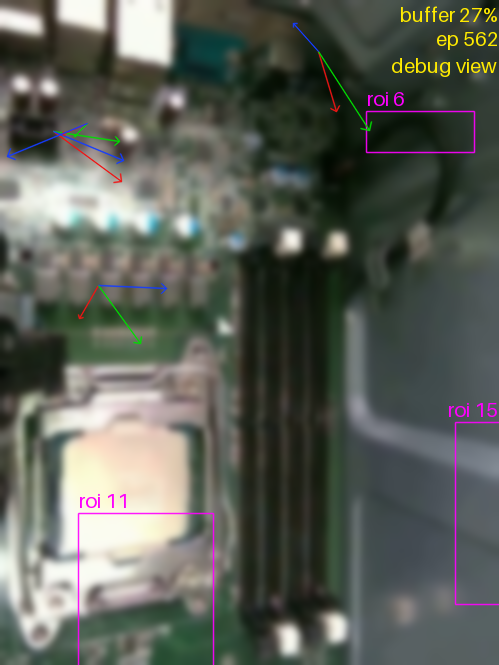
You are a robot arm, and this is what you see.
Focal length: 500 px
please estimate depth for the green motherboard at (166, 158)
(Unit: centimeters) I'd say 18.4 centimetres.
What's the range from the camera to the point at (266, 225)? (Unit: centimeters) Approximately 18.1 centimetres.
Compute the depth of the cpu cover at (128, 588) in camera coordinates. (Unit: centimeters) About 17.2 centimetres from the camera.
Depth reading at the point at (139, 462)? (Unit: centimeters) That's 17.1 centimetres.
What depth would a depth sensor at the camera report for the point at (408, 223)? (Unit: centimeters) Looks like 17.9 centimetres.
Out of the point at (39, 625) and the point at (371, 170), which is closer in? The closer one is the point at (39, 625).
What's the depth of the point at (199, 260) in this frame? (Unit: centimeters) I'd estimate 18.8 centimetres.
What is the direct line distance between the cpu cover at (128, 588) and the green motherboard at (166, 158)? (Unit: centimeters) roughly 15.4 centimetres
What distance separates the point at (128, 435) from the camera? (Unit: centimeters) It's 17.0 centimetres away.
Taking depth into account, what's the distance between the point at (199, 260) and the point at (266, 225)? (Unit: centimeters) The distance is about 2.8 centimetres.
